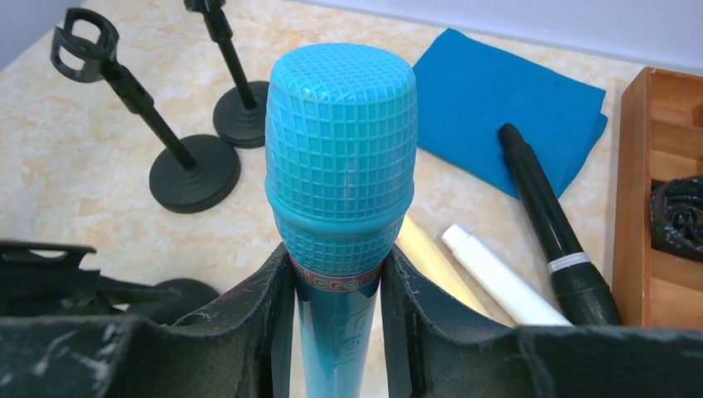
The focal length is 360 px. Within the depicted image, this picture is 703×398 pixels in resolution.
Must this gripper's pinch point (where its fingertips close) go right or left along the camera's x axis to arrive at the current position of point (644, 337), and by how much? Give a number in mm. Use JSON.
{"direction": "right", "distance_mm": 32}

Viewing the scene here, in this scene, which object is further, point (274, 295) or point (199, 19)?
point (199, 19)

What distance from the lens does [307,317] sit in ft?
0.448

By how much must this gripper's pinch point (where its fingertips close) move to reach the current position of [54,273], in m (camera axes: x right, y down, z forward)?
(-0.182, 0.024, 0.072)

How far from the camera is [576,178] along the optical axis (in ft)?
1.376

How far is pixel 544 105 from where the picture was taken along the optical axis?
0.446m

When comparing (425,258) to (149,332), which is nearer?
(149,332)

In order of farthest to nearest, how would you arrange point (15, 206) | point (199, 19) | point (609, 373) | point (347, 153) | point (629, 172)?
point (199, 19)
point (15, 206)
point (629, 172)
point (347, 153)
point (609, 373)

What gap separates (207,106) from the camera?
20.22 inches

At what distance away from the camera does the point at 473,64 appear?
0.485 metres

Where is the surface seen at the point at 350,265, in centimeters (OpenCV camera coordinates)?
(0.0, 1.9, 10.9)

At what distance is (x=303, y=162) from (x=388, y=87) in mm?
26

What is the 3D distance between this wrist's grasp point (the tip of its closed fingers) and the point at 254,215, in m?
0.293

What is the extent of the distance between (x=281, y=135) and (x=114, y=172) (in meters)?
0.479

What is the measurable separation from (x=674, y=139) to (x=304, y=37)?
516 mm

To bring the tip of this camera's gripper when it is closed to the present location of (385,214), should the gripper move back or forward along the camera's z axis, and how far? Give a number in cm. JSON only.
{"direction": "back", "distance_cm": 5.2}

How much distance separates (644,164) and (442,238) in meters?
0.223

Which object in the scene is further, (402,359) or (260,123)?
(260,123)

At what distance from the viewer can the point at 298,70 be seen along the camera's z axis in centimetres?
8.4

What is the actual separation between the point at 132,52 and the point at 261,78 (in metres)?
0.240

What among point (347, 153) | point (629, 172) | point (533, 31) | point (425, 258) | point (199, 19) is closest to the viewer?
point (347, 153)

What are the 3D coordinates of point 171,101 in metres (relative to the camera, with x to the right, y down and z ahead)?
(-0.265, -0.147, 0.523)

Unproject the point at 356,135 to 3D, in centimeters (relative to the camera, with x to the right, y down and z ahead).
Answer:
(0.1, -1.5, 8.2)

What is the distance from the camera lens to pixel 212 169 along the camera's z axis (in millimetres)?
435

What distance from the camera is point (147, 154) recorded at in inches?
18.72

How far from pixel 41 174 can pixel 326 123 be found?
563 millimetres

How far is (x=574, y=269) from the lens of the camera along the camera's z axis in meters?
0.326
